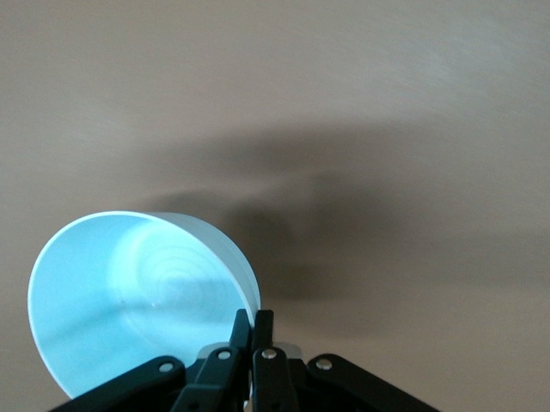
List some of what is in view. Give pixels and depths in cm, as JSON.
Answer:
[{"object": "blue bowl", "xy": [130, 291], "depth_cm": 19.4}]

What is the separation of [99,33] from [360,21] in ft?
0.536

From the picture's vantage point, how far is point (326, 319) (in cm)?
22.7

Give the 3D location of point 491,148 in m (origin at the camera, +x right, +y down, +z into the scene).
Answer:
(0.115, -0.032, 0.177)

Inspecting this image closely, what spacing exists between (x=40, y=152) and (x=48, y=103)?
0.126 ft

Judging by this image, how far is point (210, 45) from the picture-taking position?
198mm

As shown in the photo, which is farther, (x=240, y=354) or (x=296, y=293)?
(x=296, y=293)

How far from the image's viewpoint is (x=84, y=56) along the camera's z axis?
0.219 m

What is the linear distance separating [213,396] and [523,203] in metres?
0.186

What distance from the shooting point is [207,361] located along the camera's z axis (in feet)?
0.375

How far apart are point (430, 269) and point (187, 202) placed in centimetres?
16.3

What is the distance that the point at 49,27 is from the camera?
0.719 feet

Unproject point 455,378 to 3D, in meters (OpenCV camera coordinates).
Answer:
(0.118, 0.113, 0.217)

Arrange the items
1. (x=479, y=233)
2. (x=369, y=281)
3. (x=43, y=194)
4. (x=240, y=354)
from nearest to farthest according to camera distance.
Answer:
(x=240, y=354), (x=479, y=233), (x=369, y=281), (x=43, y=194)

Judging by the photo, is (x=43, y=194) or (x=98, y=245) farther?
(x=43, y=194)

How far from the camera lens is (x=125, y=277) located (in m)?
0.191

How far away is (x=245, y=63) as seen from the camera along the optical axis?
196 millimetres

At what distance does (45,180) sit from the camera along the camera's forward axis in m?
0.254
